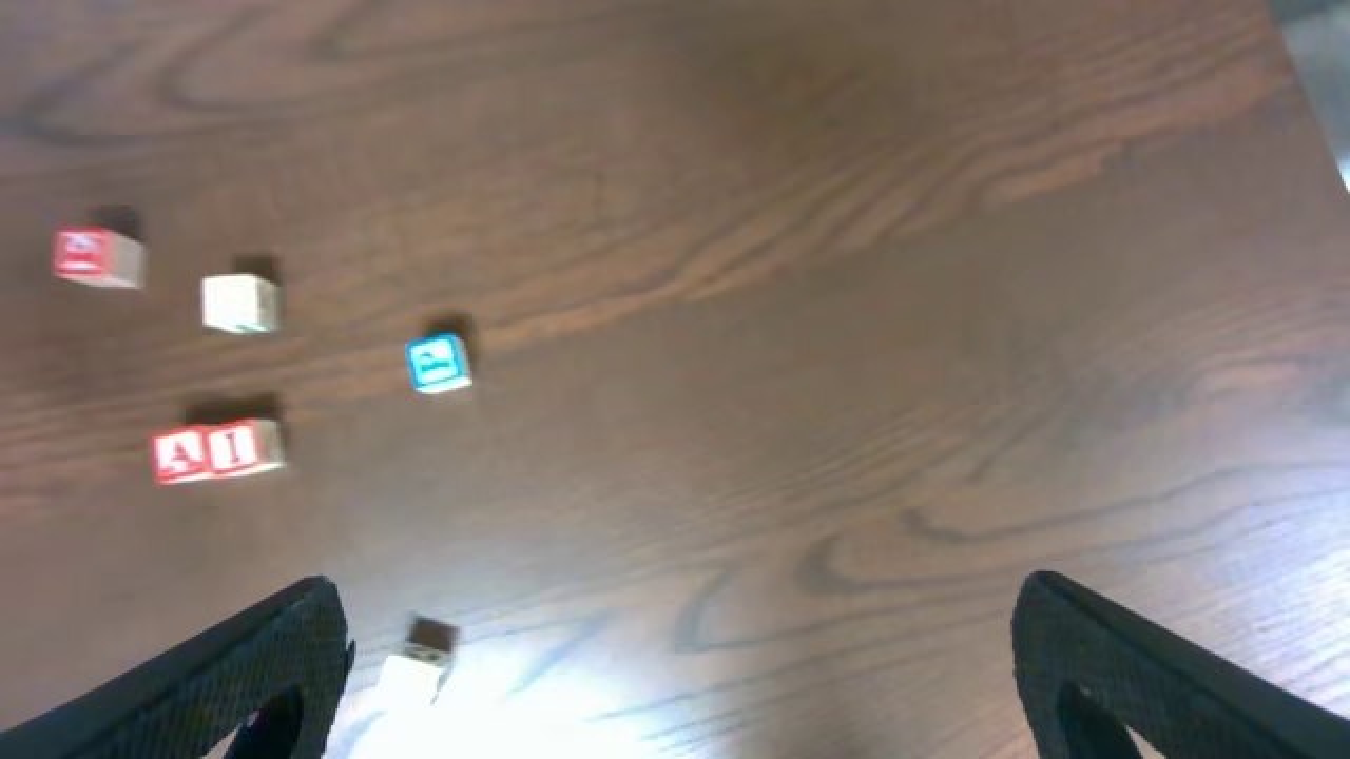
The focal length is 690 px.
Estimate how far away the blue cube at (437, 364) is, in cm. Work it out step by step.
Real size ≈ 3.6 cm
Edges: (409, 370), (467, 358)
Apparent size = √((467 - 409)² + (370 - 358)²) = 59 px
Depth = focal length × real size / apparent size = 690 × 3.6 / 59 = 42.1 cm
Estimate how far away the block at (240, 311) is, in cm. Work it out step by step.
Real size ≈ 3.5 cm
Edges: (240, 275), (240, 332)
Apparent size = 332 - 275 = 57 px
Depth = focal length × real size / apparent size = 690 × 3.5 / 57 = 42.4 cm
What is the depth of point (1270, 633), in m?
0.468
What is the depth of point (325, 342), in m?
0.453
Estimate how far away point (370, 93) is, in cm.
47.3
